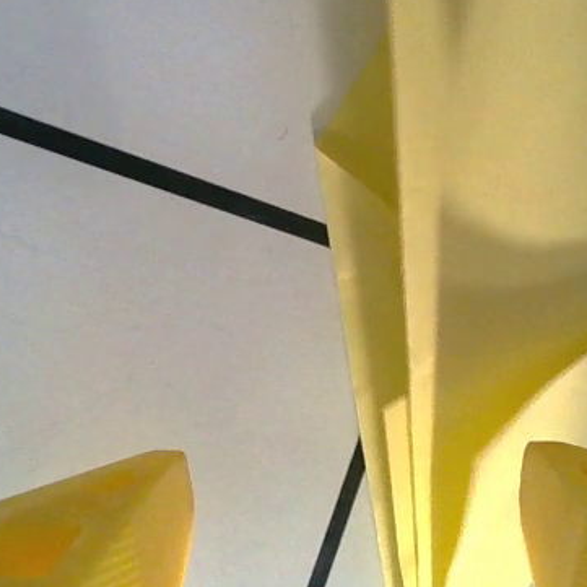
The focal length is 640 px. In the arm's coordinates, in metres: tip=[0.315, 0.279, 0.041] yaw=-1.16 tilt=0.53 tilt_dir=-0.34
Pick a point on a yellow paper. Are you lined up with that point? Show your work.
Yellow paper: at (519, 155)
Going straight down, the gripper lands at: (290, 412)
Gap right in the image ~ 0.050 m
Gap up in the image ~ 0.048 m
Image right, in the arm's axes = (cos(yaw), sin(yaw)) = (cos(-1.16), sin(-1.16)) = (0.399, -0.917)
Image up, in the arm's axes = (-sin(yaw), cos(yaw)) = (0.917, 0.399)
Move = gap right * image right + gap up * image up = 0.050 * (0.399, -0.917) + 0.048 * (0.917, 0.399) = (0.064, -0.027) m
Target = tip + move = (0.315, 0.279) + (0.064, -0.027) = (0.379, 0.252) m
Length of the move = sqrt(0.064**2 + (-0.027)**2) = 0.069 m
Lined up (within 0.02 m)? 0.069 >= 0.02, so no
